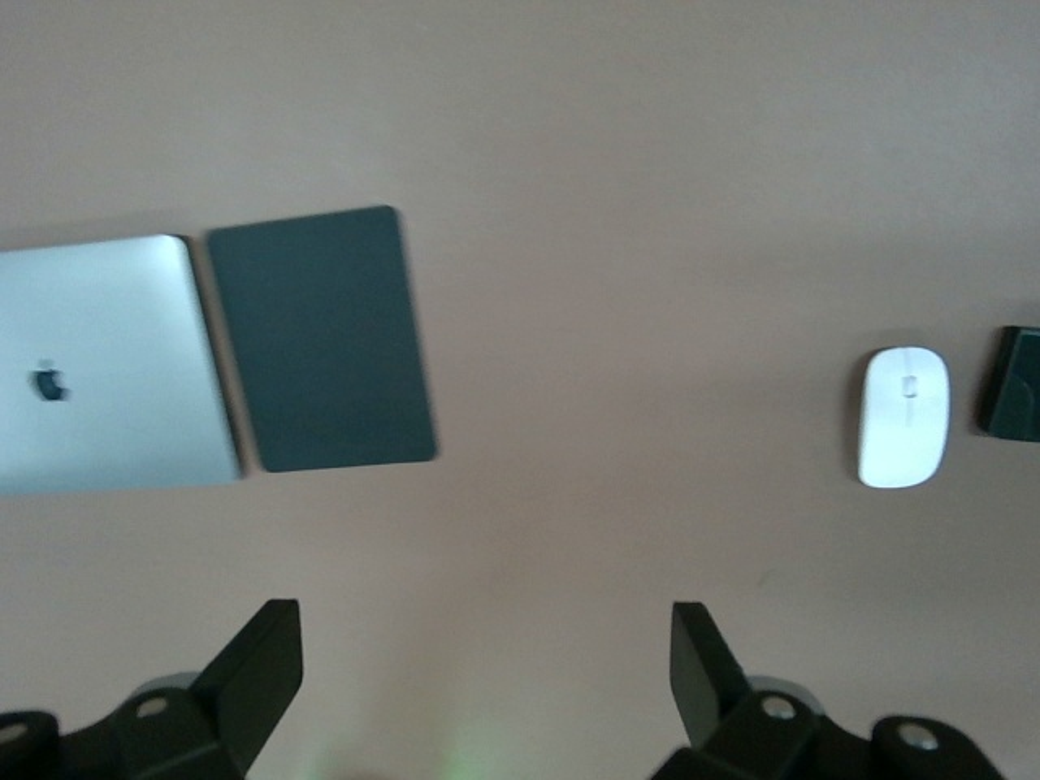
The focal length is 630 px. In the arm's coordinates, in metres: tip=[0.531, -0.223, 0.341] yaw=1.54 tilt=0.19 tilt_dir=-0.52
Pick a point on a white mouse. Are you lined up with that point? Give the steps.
White mouse: at (904, 423)
Where the gripper would land: (550, 363)
Offset right in the picture ≈ 0.263 m
Offset up in the picture ≈ -0.041 m
Picture right, in the arm's axes = (cos(yaw), sin(yaw)) = (cos(1.54), sin(1.54)) = (0.031, 1.000)
Picture up, in the arm's axes = (-sin(yaw), cos(yaw)) = (-1.000, 0.031)
Move = offset right × picture right + offset up × picture up = 0.263 × (0.031, 1.000) + (-0.041) × (-1.000, 0.031) = (0.049, 0.262) m
Goal = tip + move = (0.531, -0.223) + (0.049, 0.262) = (0.580, 0.039) m
Length of the move = √(0.049² + 0.262²) = 0.267 m
Lined up (within 0.02 m)? 0.267 ≥ 0.02, so no
